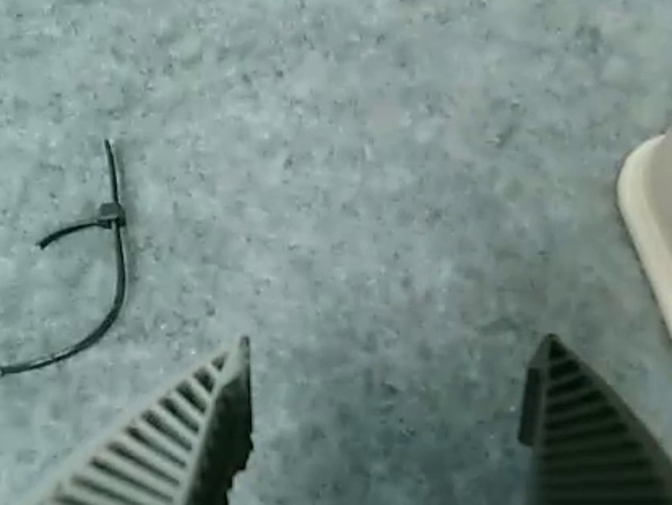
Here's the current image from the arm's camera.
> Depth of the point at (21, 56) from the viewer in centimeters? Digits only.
20.1
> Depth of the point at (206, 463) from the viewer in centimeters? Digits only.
9.8
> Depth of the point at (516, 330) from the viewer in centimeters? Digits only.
17.8
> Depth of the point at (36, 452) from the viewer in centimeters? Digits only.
16.3
